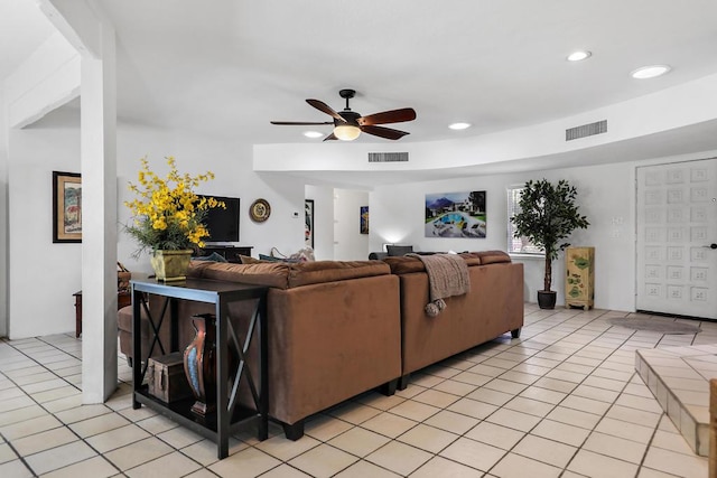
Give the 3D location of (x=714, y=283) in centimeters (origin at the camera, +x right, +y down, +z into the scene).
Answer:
(457, 58, 541)

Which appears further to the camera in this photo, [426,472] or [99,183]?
[99,183]

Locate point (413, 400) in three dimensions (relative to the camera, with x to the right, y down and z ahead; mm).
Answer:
(382, 1112, 2904)

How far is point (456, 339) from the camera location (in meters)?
3.64

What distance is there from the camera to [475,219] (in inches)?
300

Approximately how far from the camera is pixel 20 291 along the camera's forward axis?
185 inches

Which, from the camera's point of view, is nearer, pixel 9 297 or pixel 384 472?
pixel 384 472

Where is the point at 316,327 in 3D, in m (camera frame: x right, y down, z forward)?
(-0.24, 0.50, 2.39)

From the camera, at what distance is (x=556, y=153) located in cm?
544

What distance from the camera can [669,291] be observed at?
5762 millimetres

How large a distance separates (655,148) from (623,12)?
9.68 feet

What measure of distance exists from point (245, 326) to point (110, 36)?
7.41 feet

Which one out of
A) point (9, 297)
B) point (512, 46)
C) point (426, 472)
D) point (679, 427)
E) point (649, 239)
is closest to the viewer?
point (426, 472)

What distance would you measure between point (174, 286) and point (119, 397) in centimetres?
110

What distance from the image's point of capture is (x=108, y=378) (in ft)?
9.50

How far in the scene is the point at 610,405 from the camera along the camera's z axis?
2.78 meters

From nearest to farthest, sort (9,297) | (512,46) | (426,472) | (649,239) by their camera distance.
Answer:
(426,472) < (512,46) < (9,297) < (649,239)

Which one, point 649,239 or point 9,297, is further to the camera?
point 649,239

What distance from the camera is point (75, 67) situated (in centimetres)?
337

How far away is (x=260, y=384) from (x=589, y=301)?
18.4ft

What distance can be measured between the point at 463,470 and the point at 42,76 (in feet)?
15.6

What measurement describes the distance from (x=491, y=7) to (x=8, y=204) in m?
5.25

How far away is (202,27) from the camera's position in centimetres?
301
